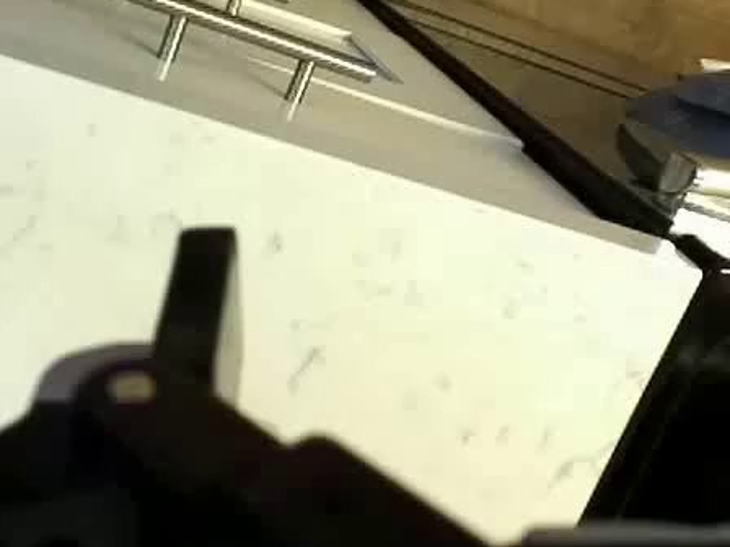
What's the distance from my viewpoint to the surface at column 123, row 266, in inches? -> Approx. 21.3 in
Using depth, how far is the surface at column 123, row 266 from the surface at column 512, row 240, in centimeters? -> Approx. 18.7 cm
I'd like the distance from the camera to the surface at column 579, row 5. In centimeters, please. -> Approx. 161.9 cm
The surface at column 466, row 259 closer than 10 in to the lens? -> No
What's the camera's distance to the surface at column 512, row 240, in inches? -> Approx. 23.0 in
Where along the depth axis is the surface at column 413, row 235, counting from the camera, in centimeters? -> Approx. 57.0 cm
